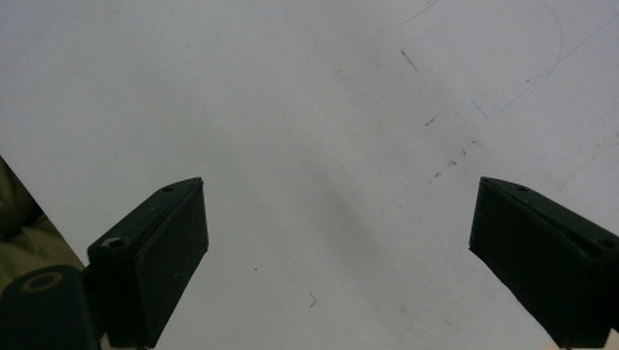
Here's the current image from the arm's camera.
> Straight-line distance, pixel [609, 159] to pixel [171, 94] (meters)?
0.265
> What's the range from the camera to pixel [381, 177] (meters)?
0.191
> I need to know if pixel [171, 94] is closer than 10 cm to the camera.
no
